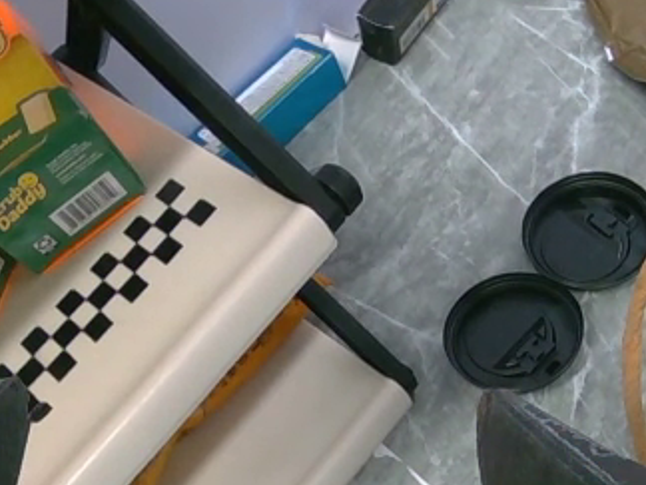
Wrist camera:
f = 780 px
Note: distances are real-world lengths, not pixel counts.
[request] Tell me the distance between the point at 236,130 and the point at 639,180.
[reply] 0.356 m
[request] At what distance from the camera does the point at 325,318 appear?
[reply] 0.520 m
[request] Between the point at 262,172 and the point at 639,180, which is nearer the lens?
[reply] the point at 262,172
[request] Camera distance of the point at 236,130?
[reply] 0.356 m
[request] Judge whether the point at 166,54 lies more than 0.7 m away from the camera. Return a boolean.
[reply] false
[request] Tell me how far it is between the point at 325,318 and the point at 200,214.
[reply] 0.167 m
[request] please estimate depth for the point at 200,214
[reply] 0.377 m
